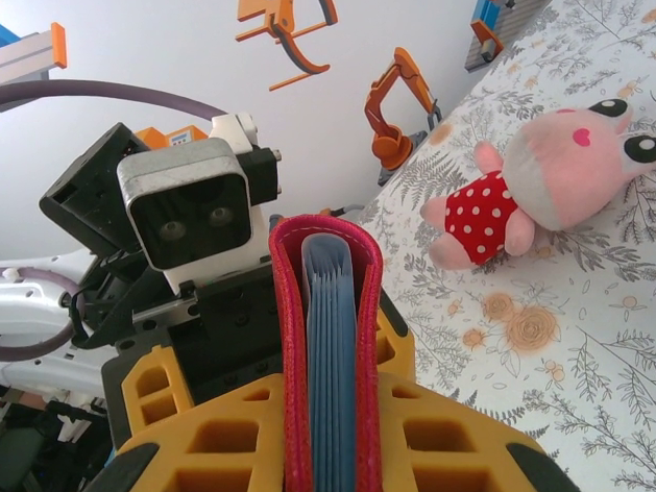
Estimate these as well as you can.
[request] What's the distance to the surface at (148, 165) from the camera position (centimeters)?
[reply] 14.2 centimeters, roughly.
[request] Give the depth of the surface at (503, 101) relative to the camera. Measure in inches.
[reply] 22.1 inches or so.
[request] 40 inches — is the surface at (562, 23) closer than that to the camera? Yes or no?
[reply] yes
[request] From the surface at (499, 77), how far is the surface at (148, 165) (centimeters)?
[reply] It's about 59.3 centimeters.
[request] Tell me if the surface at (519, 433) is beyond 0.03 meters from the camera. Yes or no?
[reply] yes
